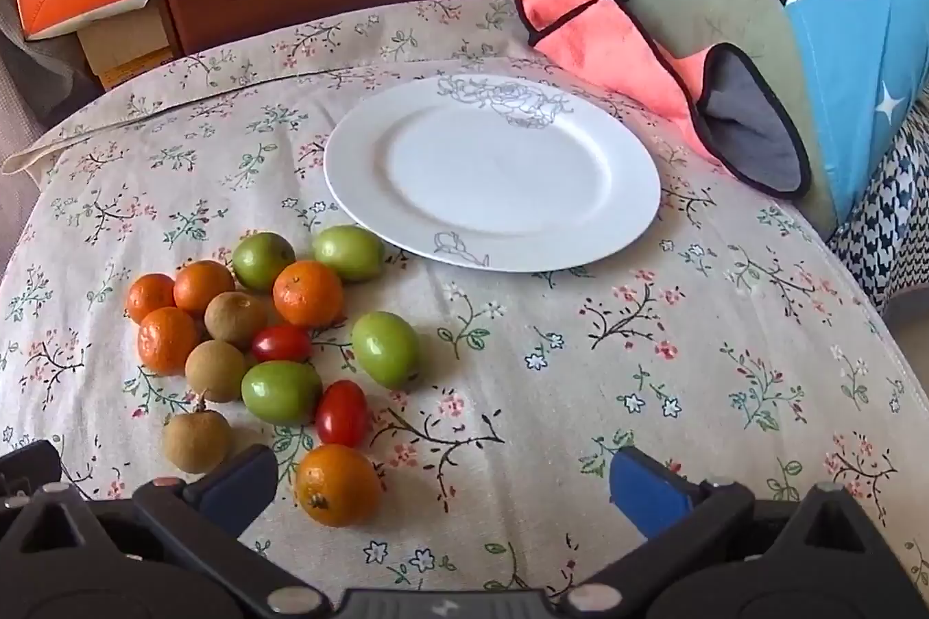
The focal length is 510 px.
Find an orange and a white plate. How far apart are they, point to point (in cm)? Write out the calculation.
Orange: at (338, 489), depth ≈ 17.0 cm
White plate: at (475, 171), depth ≈ 30.0 cm
Gap in the image plane ≈ 16.2 cm
Depth gap = 30.0 - 17.0 = 13.0 cm
Distance = sqrt(gap in the image plane^2 + depth gap^2) = sqrt(16.2^2 + 13.0^2) = 20.8 cm
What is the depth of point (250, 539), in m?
0.184
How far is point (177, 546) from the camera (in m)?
0.067
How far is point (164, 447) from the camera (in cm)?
18.9
